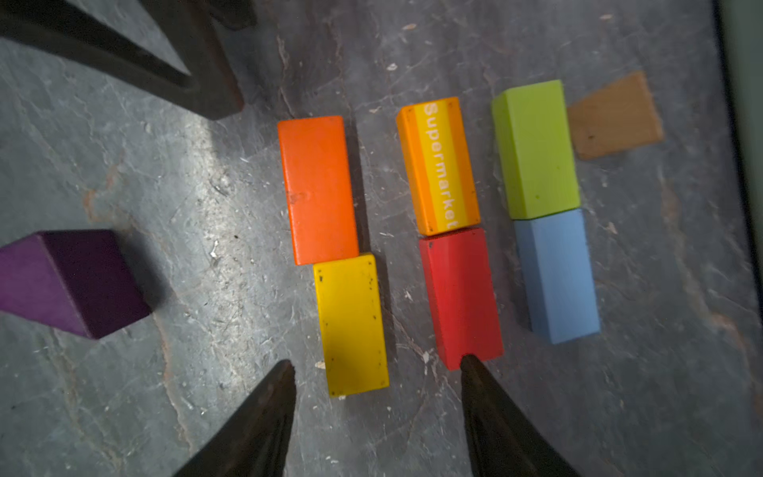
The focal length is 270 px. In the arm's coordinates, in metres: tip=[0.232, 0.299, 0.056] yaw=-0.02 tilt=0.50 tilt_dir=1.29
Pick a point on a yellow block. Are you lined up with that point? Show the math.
Yellow block: pixel (350, 326)
Spot straight below the gripper: (368, 350)
Gap right in the picture ≈ -0.008 m
Gap up in the picture ≈ 0.011 m
Picture right, in the arm's axes = (cos(yaw), sin(yaw)) = (cos(-0.02), sin(-0.02)) = (1.000, -0.020)
Picture up, in the arm's axes = (-sin(yaw), cos(yaw)) = (0.020, 1.000)
Move = gap right × picture right + gap up × picture up = -0.008 × (1.000, -0.020) + 0.011 × (0.020, 1.000) = (-0.008, 0.011) m
New position = tip + move = (0.232, 0.299) + (-0.008, 0.011) = (0.224, 0.310) m
Distance to move = √((-0.008)² + 0.011²) = 0.014 m
Lined up (within 0.02 m)? 0.014 < 0.02, so yes
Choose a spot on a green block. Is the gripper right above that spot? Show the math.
Green block: pixel (535, 149)
Spot straight below the gripper: (368, 350)
Gap right in the picture ≈ 0.081 m
Gap up in the picture ≈ 0.090 m
Picture right, in the arm's axes = (cos(yaw), sin(yaw)) = (cos(-0.02), sin(-0.02)) = (1.000, -0.020)
Picture up, in the arm's axes = (-sin(yaw), cos(yaw)) = (0.020, 1.000)
Move = gap right × picture right + gap up × picture up = 0.081 × (1.000, -0.020) + 0.090 × (0.020, 1.000) = (0.083, 0.088) m
New position = tip + move = (0.232, 0.299) + (0.083, 0.088) = (0.315, 0.387) m
Distance to move = √(0.083² + 0.088²) = 0.121 m
Lined up (within 0.02 m)? 0.121 ≥ 0.02, so no
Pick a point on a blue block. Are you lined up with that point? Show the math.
Blue block: pixel (556, 277)
Spot straight below the gripper: (368, 350)
Gap right in the picture ≈ 0.095 m
Gap up in the picture ≈ 0.031 m
Picture right, in the arm's axes = (cos(yaw), sin(yaw)) = (cos(-0.02), sin(-0.02)) = (1.000, -0.020)
Picture up, in the arm's axes = (-sin(yaw), cos(yaw)) = (0.020, 1.000)
Move = gap right × picture right + gap up × picture up = 0.095 × (1.000, -0.020) + 0.031 × (0.020, 1.000) = (0.096, 0.029) m
New position = tip + move = (0.232, 0.299) + (0.096, 0.029) = (0.328, 0.328) m
Distance to move = √(0.096² + 0.029²) = 0.100 m
Lined up (within 0.02 m)? 0.100 ≥ 0.02, so no
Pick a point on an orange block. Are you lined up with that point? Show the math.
Orange block: pixel (317, 190)
Spot straight below the gripper: (368, 350)
Gap right in the picture ≈ -0.023 m
Gap up in the picture ≈ 0.069 m
Picture right, in the arm's axes = (cos(yaw), sin(yaw)) = (cos(-0.02), sin(-0.02)) = (1.000, -0.020)
Picture up, in the arm's axes = (-sin(yaw), cos(yaw)) = (0.020, 1.000)
Move = gap right × picture right + gap up × picture up = -0.023 × (1.000, -0.020) + 0.069 × (0.020, 1.000) = (-0.022, 0.069) m
New position = tip + move = (0.232, 0.299) + (-0.022, 0.069) = (0.210, 0.368) m
Distance to move = √((-0.022)² + 0.069²) = 0.072 m
Lined up (within 0.02 m)? 0.072 ≥ 0.02, so no
